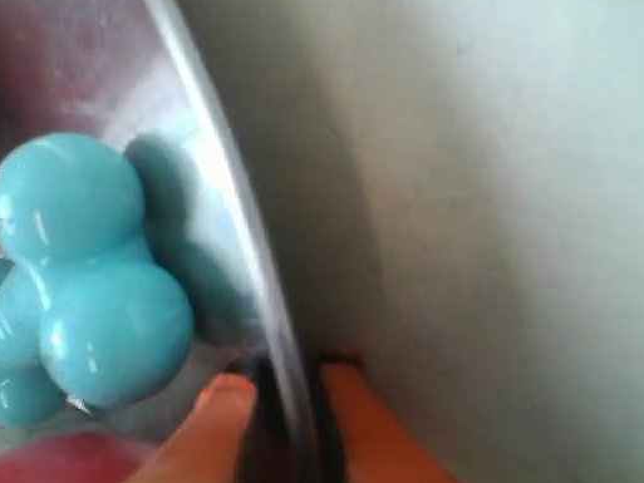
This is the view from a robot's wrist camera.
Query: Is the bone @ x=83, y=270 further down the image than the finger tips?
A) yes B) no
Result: B) no
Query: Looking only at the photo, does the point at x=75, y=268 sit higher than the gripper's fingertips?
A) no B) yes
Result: B) yes
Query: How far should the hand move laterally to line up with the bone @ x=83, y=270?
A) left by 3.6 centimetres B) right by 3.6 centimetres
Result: A) left by 3.6 centimetres
